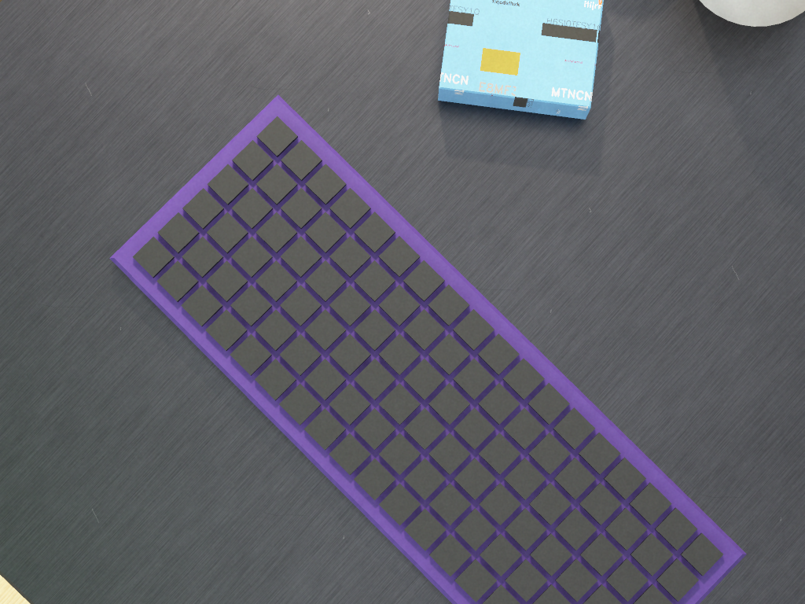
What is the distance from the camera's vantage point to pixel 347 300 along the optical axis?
88.3 cm

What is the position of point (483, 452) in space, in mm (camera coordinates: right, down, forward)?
(43, 81, 872)

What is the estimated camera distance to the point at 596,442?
873 millimetres

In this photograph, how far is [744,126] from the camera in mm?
913

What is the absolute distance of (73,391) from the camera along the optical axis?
0.893 m

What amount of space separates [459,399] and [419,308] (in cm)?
5.4

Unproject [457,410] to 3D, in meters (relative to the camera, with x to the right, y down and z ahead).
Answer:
(0.030, 0.058, 0.875)

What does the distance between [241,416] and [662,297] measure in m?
0.242

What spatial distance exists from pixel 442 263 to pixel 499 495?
0.129 metres

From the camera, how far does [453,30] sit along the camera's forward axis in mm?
892

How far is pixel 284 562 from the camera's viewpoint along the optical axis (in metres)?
0.881

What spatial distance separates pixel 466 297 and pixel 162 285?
0.166 m

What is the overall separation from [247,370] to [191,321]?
0.135 feet

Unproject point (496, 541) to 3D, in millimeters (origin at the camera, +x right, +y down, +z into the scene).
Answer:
(50, 128, 866)

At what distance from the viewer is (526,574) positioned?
0.864 meters

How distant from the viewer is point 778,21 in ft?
3.003

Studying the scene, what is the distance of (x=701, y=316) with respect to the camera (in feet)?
2.949
